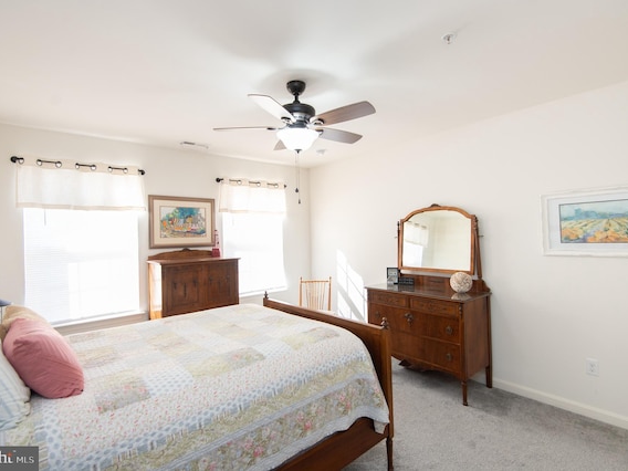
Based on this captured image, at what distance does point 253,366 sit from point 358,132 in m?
2.58

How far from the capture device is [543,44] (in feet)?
6.38

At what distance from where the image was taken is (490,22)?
1740 millimetres

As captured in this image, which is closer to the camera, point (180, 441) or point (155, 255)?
point (180, 441)

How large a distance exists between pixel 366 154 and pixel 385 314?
2085 millimetres

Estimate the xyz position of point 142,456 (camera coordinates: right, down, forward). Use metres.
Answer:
(-0.64, 0.82, 1.26)

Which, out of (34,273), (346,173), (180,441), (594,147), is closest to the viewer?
(180,441)

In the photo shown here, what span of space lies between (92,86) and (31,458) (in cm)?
226

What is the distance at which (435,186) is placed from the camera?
3.68 metres

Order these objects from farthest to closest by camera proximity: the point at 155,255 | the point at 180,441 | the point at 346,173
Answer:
the point at 346,173
the point at 155,255
the point at 180,441

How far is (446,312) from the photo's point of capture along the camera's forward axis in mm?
2984

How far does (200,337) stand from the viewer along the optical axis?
2.22 meters

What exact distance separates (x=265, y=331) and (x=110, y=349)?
0.93 metres

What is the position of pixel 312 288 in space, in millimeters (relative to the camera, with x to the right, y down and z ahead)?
(-22, 751, 4836)

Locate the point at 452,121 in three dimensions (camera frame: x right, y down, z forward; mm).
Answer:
(1330, -1096, 3231)

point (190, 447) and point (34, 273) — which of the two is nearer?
point (190, 447)

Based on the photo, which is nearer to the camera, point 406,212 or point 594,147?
point 594,147

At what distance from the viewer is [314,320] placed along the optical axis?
8.55 ft

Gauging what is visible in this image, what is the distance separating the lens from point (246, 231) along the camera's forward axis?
4.66m

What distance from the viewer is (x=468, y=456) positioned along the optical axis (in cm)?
223

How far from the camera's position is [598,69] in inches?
89.1

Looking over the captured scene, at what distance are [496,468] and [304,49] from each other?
110 inches

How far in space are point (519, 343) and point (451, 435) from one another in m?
1.15
